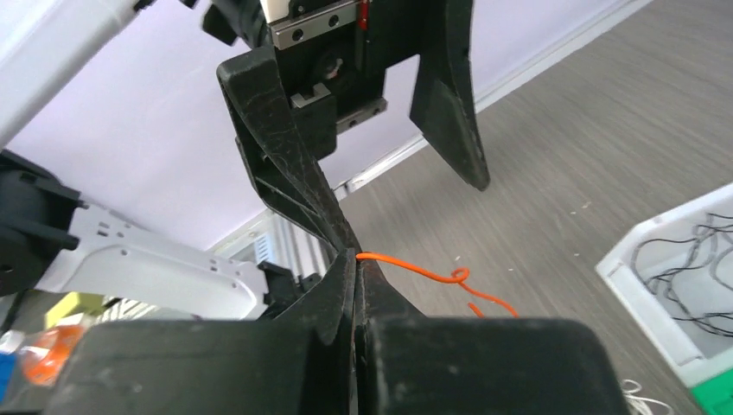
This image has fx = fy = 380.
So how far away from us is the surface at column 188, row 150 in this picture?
618 mm
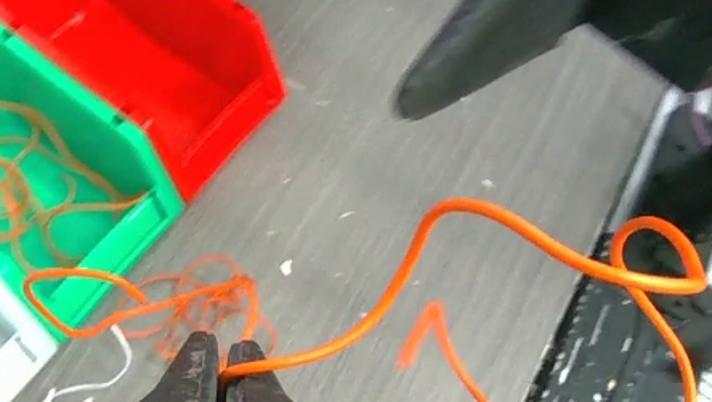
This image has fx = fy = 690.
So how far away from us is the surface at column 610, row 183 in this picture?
616 mm
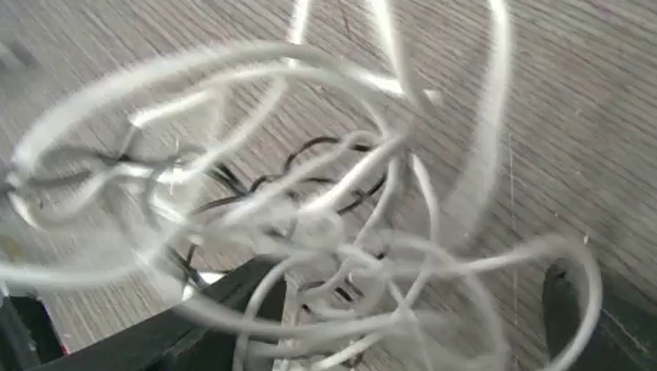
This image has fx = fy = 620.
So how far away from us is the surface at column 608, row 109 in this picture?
144 mm
